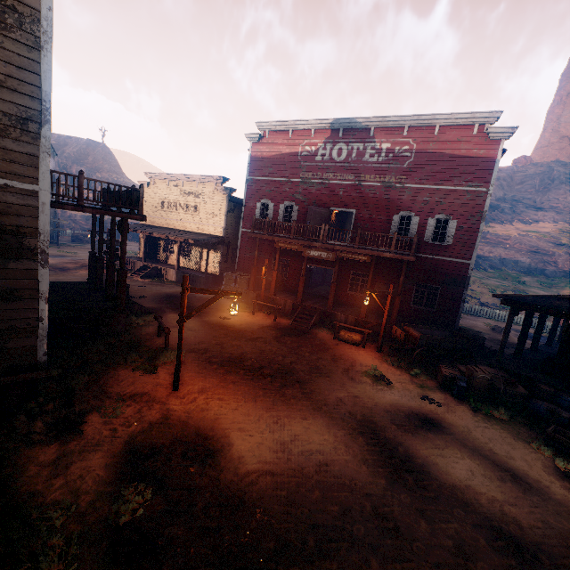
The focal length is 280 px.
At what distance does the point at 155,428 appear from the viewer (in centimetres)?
663

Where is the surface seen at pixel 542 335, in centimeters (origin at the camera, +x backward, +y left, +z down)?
(-2416, -2185, 427)

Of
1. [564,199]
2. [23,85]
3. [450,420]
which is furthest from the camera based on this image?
[564,199]

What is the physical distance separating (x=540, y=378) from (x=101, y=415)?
14.6 metres

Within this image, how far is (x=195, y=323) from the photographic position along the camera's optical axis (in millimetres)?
14172

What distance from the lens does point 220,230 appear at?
23.5 meters

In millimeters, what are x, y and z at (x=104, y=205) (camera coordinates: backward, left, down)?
(-14711, 9309, -4114)

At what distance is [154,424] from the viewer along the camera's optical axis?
22.2 feet

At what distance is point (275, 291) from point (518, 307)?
1252 cm

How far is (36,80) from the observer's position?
5.47 meters

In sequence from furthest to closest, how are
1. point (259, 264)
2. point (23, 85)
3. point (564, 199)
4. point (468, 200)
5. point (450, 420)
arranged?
point (564, 199), point (259, 264), point (468, 200), point (450, 420), point (23, 85)

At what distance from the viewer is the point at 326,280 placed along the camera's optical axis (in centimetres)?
3112

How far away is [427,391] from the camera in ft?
34.7

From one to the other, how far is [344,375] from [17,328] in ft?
31.7

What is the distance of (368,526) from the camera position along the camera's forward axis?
504 cm

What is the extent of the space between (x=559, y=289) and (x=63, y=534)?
48.3 meters

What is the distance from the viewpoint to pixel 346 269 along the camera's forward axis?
19312 mm

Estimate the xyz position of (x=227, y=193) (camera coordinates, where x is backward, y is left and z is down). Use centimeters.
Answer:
(-2278, 459, -730)

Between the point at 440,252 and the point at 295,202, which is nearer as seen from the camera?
the point at 440,252

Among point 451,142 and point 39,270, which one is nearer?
point 39,270

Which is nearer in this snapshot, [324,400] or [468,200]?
[324,400]

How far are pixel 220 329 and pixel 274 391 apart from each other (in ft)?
19.2

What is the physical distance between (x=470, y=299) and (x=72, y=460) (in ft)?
121
